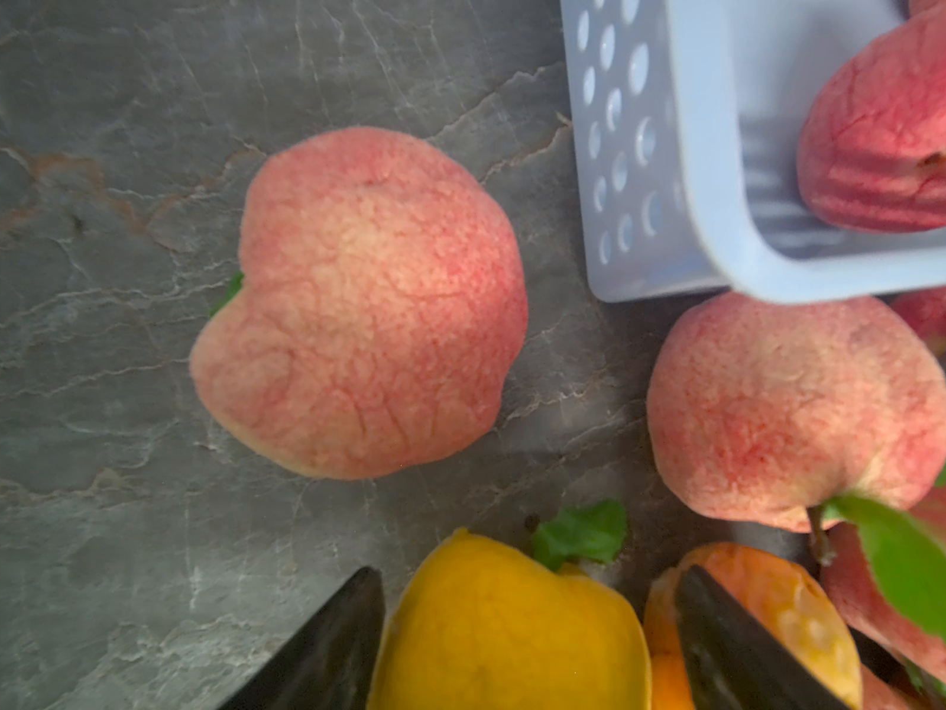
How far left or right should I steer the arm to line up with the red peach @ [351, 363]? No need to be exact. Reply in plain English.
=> To line the gripper up with the red peach @ [351, 363], it needs to move 3 centimeters to the left.
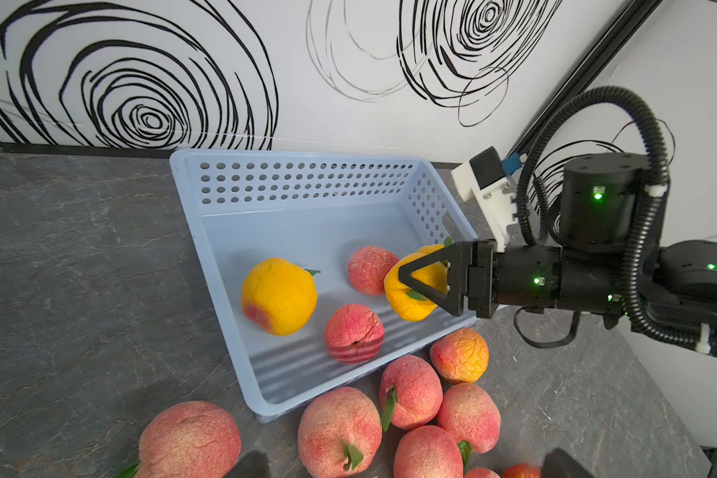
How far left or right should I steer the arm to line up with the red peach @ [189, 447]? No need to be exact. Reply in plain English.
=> To line the gripper up with the red peach @ [189, 447], it needs to move 15 centimeters to the left.
